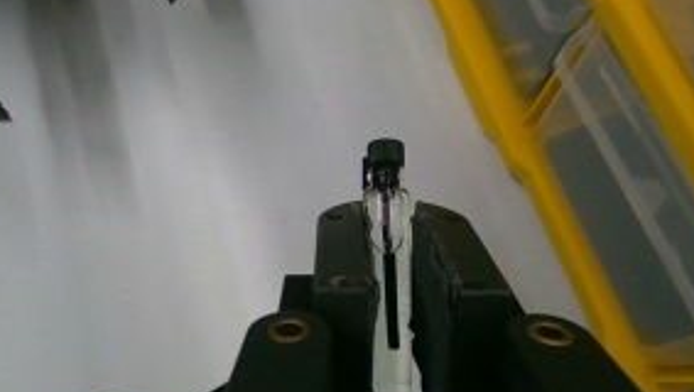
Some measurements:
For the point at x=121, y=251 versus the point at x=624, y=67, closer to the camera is the point at x=624, y=67.
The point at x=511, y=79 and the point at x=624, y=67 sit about 0.089 m from each other.
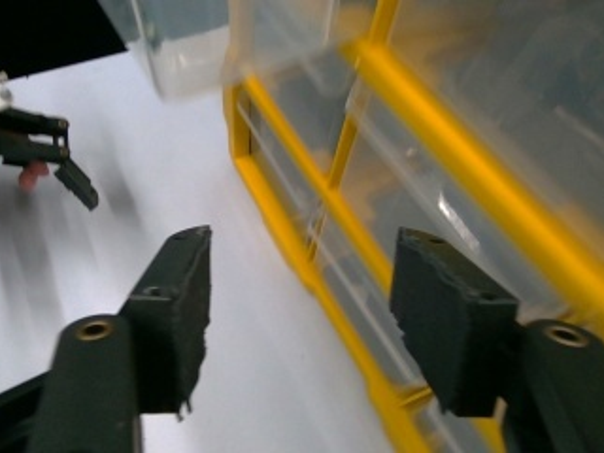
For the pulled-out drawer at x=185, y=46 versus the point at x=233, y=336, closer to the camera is the pulled-out drawer at x=185, y=46.
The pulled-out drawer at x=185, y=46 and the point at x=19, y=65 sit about 1.008 m from each other.
